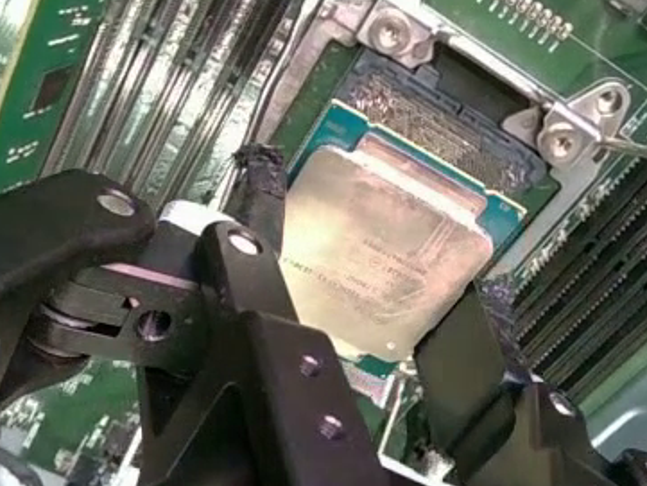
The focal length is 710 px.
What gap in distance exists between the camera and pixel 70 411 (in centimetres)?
21.7

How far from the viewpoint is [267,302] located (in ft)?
0.327

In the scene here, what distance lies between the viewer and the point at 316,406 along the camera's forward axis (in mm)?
79

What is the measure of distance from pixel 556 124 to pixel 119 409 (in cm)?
14.9

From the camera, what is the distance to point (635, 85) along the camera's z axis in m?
0.162

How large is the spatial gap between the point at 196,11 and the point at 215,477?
112 mm

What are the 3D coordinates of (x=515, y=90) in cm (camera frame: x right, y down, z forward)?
(4.3, -3.4, 16.3)

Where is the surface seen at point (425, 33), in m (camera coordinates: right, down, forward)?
(0.021, -0.044, 0.153)

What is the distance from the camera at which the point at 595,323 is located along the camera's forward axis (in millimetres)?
190

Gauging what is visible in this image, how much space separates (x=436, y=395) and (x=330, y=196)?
46mm

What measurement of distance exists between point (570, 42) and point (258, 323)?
4.22 inches

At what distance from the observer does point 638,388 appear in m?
0.199

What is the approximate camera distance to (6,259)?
3.23 inches

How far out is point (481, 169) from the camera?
17.0 centimetres

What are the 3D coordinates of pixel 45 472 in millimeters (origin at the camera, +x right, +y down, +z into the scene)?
(-93, 76, 229)

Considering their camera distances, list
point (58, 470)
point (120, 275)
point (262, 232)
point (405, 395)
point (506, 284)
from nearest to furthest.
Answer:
1. point (120, 275)
2. point (262, 232)
3. point (506, 284)
4. point (405, 395)
5. point (58, 470)

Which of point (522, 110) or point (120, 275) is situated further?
point (522, 110)

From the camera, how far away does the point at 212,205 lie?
7.00 inches

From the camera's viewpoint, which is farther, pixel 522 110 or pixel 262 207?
pixel 522 110

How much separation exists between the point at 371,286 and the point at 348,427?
0.234 ft

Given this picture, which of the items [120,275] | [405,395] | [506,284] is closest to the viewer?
[120,275]

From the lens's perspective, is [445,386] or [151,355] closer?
[151,355]

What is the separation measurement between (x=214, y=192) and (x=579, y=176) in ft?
0.287
